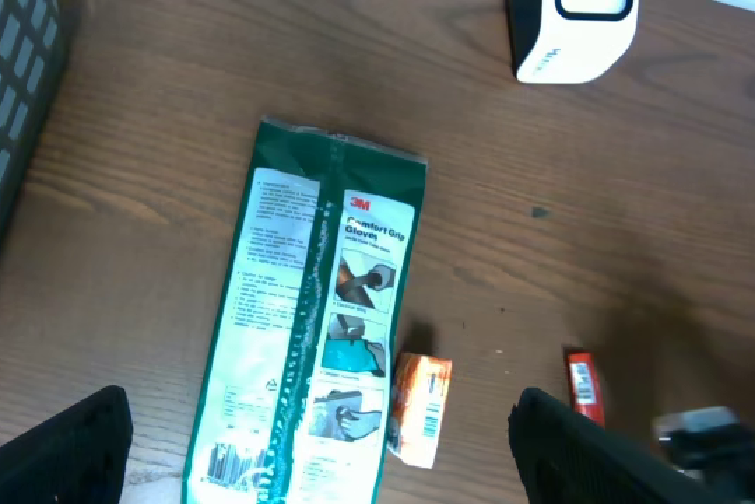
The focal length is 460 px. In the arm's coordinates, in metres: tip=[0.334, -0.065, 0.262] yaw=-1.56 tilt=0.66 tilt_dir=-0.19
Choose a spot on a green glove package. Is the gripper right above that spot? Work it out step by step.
Green glove package: pixel (288, 438)
Where the gripper would land: (265, 361)
Offset right in the picture: about 0.017 m
Offset up in the picture: about -0.052 m
Picture right, in the arm's axes = (cos(yaw), sin(yaw)) = (cos(-1.56), sin(-1.56)) = (0.011, -1.000)
Picture up, in the arm's axes = (-sin(yaw), cos(yaw)) = (1.000, 0.011)
Move = offset right * picture right + offset up * picture up = 0.017 * (0.011, -1.000) + (-0.052) * (1.000, 0.011) = (-0.052, -0.018) m
Goal = tip + move = (0.334, -0.065) + (-0.052, -0.018) = (0.282, -0.083) m
Length of the move = sqrt((-0.052)^2 + (-0.018)^2) = 0.055 m
Lined up (within 0.02 m)? 0.055 >= 0.02, so no
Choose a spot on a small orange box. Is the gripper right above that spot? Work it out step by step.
Small orange box: pixel (421, 371)
Where the gripper would land: (265, 361)
Offset right in the picture: about 0.110 m
Offset up in the picture: about -0.006 m
Picture right, in the arm's axes = (cos(yaw), sin(yaw)) = (cos(-1.56), sin(-1.56)) = (0.011, -1.000)
Picture up, in the arm's axes = (-sin(yaw), cos(yaw)) = (1.000, 0.011)
Move = offset right * picture right + offset up * picture up = 0.110 * (0.011, -1.000) + (-0.006) * (1.000, 0.011) = (-0.005, -0.110) m
Goal = tip + move = (0.334, -0.065) + (-0.005, -0.110) = (0.329, -0.175) m
Length of the move = sqrt((-0.005)^2 + (-0.110)^2) = 0.110 m
Lined up (within 0.02 m)? 0.110 >= 0.02, so no
